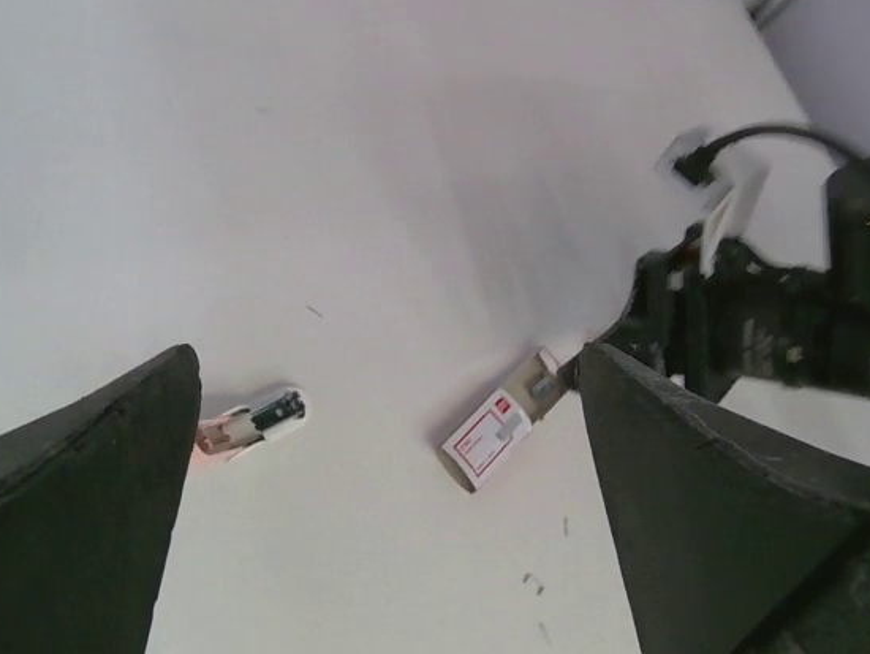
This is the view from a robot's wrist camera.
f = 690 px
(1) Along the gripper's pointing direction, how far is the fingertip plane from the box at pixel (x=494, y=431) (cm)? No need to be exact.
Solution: 14 cm or so.
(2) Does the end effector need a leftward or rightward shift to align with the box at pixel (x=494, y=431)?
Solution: I'd say right.
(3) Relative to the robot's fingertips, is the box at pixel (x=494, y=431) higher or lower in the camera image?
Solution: In the camera image, the box at pixel (x=494, y=431) appears lower than the robot's fingertips.
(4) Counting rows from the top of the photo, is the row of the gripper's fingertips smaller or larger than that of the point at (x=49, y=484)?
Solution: The row number is smaller for the gripper's fingertips.
